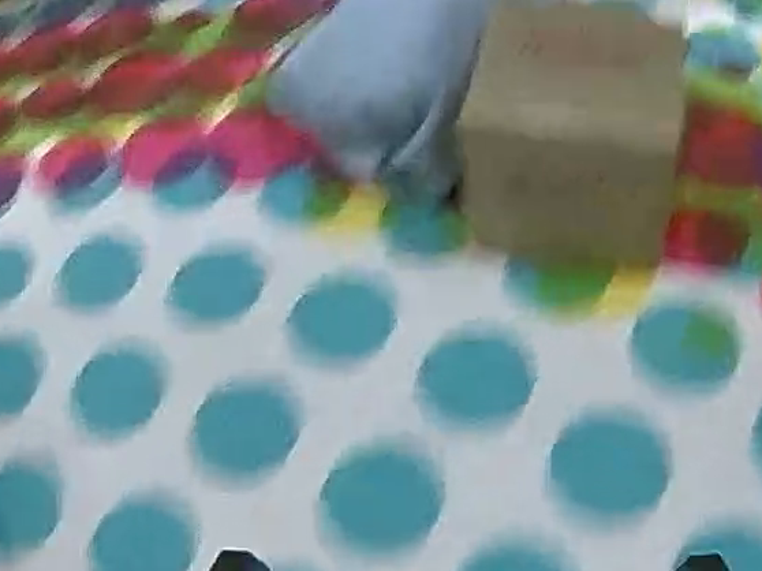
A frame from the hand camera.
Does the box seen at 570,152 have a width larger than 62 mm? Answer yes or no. no
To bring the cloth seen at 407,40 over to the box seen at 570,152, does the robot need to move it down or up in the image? down
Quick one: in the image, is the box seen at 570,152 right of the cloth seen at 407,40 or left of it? right
